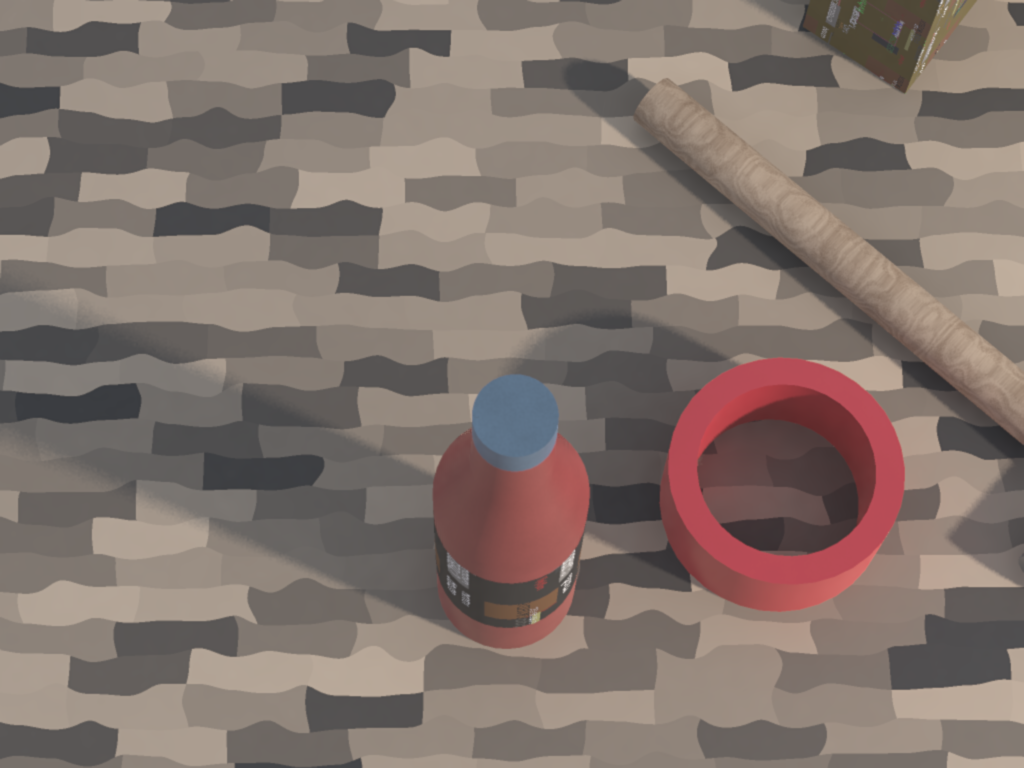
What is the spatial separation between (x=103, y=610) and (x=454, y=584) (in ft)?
0.560

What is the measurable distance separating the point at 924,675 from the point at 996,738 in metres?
0.040

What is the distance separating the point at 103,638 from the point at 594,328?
0.258m

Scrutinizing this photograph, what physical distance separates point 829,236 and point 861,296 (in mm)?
30

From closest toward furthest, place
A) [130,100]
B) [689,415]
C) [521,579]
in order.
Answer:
1. [521,579]
2. [689,415]
3. [130,100]

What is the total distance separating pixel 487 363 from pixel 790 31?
220 mm

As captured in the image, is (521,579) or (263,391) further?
(263,391)

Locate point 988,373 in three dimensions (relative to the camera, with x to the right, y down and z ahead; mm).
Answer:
(209, -5, 1043)

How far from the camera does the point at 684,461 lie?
1004mm

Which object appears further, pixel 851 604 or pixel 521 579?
pixel 851 604

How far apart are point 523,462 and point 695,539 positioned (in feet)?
0.632

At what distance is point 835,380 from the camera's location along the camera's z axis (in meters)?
1.017

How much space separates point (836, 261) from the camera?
106.2 cm

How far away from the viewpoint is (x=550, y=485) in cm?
86.6

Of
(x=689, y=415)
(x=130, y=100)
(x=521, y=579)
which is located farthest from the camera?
(x=130, y=100)

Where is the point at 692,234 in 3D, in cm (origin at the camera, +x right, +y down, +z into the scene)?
(8.3, -6.9, 109.0)

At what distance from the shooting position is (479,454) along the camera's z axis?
834 millimetres

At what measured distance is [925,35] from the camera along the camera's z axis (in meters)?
1.060

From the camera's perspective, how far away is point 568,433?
3.470 feet

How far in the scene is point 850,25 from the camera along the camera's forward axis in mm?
1095

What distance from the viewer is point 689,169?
1101 mm

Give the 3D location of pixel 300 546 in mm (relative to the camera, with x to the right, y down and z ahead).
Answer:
(-93, 71, 1039)
